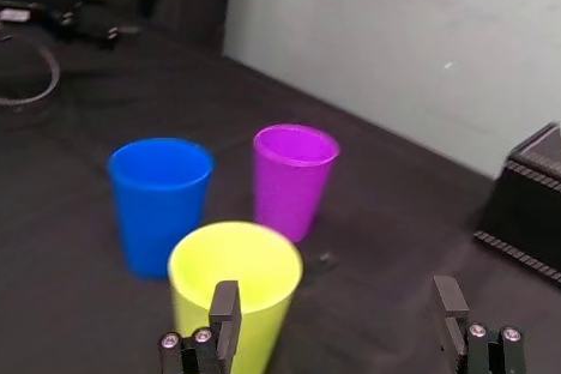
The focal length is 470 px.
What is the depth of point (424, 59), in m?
0.846
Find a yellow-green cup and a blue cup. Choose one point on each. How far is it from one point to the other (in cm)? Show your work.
Yellow-green cup: at (259, 267), depth ≈ 26.6 cm
Blue cup: at (162, 203), depth ≈ 28.5 cm
Gap in the image plane ≈ 7.0 cm
Depth gap = 28.5 - 26.6 = 1.9 cm
Straight-line distance = sqrt(gap in the image plane^2 + depth gap^2) = sqrt(7.0^2 + 1.9^2) = 7.3 cm
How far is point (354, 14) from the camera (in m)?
0.922
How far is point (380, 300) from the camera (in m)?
0.345
